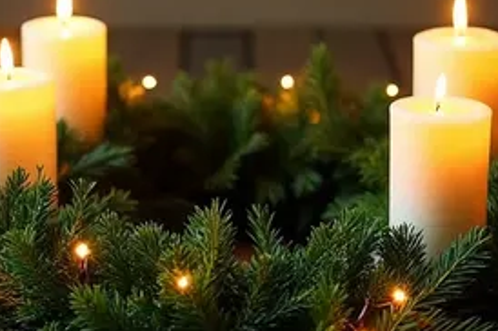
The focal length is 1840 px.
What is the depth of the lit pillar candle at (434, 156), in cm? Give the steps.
Edge pixels: (440, 77), (439, 255)
Physical size ~ 17.9 cm
Apparent size = sqrt((440 - 439)**2 + (255 - 77)**2) = 178 px
Depth = focal length * physical size / apparent size = 1840 * 17.9 / 178 = 185.0 cm
